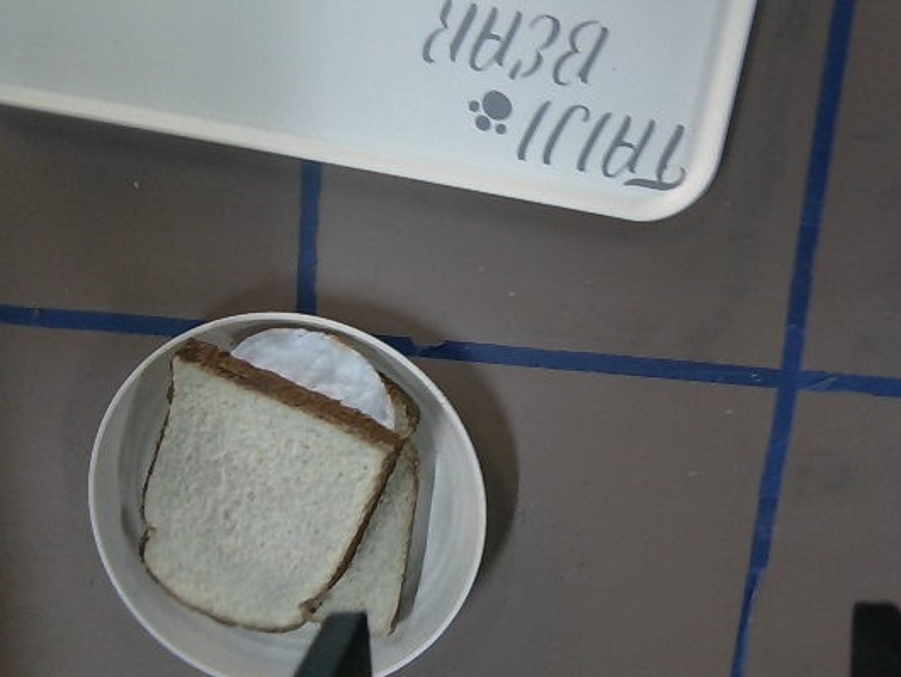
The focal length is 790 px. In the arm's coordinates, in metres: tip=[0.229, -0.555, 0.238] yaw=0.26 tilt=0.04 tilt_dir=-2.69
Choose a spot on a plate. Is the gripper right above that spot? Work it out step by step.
Plate: at (454, 512)
Going straight down, the gripper lands at: (590, 396)
Error right in the picture ~ -0.071 m
Error up in the picture ~ -0.059 m
Picture right, in the arm's axes = (cos(yaw), sin(yaw)) = (cos(0.26), sin(0.26)) = (0.966, 0.257)
Picture up, in the arm's axes = (-sin(yaw), cos(yaw)) = (-0.257, 0.966)
Move = error right * picture right + error up * picture up = -0.071 * (0.966, 0.257) + (-0.059) * (-0.257, 0.966) = (-0.053, -0.075) m
New position = tip + move = (0.229, -0.555) + (-0.053, -0.075) = (0.176, -0.630) m
Length of the move = sqrt((-0.053)**2 + (-0.075)**2) = 0.092 m
Lined up (within 0.02 m)? 0.092 >= 0.02, so no
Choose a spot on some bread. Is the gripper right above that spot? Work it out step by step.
Bread: at (269, 506)
Going straight down, the gripper lands at: (590, 396)
Error right in the picture ~ -0.154 m
Error up in the picture ~ -0.043 m
Picture right, in the arm's axes = (cos(yaw), sin(yaw)) = (cos(0.26), sin(0.26)) = (0.966, 0.257)
Picture up, in the arm's axes = (-sin(yaw), cos(yaw)) = (-0.257, 0.966)
Move = error right * picture right + error up * picture up = -0.154 * (0.966, 0.257) + (-0.043) * (-0.257, 0.966) = (-0.138, -0.081) m
New position = tip + move = (0.229, -0.555) + (-0.138, -0.081) = (0.091, -0.636) m
Length of the move = sqrt((-0.138)**2 + (-0.081)**2) = 0.160 m
Lined up (within 0.02 m)? 0.160 >= 0.02, so no
